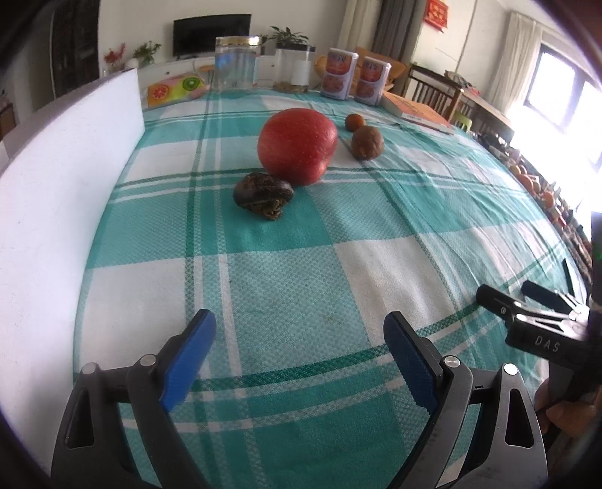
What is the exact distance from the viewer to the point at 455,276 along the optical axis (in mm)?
162

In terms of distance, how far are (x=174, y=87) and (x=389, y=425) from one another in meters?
0.53

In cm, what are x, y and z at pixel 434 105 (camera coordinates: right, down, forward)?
(125.7, -133.1, 156.5)

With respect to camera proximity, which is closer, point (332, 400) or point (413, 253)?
point (332, 400)

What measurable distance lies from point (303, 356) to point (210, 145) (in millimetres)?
232

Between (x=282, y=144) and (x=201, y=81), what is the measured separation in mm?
337

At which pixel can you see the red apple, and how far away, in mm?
(297,145), 157 mm

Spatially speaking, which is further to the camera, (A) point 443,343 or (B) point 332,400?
(A) point 443,343

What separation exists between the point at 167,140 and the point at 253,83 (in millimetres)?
250

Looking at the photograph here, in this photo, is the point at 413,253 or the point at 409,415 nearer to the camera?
the point at 409,415

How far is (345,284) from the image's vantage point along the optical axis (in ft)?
0.47

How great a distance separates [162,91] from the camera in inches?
11.69

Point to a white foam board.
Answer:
(57,188)

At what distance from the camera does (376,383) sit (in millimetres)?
106

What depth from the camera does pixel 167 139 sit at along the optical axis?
0.761ft

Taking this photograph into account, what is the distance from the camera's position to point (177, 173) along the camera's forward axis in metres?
0.19

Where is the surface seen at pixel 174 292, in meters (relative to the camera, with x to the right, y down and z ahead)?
(-0.073, 0.026, 0.123)

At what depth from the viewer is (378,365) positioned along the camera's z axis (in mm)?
114

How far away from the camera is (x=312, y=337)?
0.12 metres
